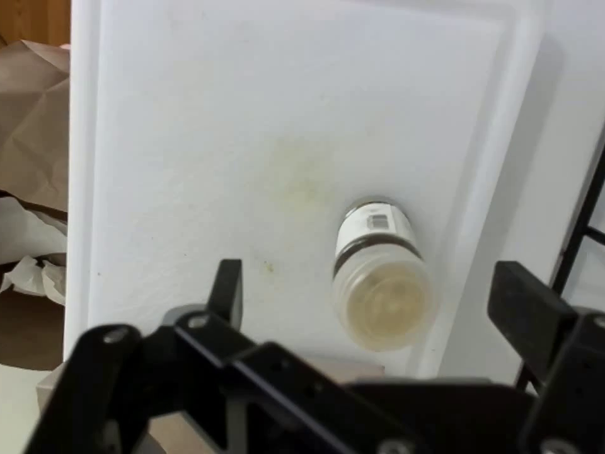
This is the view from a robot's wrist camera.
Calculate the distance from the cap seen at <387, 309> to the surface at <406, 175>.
12.2 cm.

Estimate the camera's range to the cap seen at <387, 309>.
19.5 cm.

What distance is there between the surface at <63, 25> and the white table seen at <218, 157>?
132.2 cm.

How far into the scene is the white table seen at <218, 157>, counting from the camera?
30.8 cm.

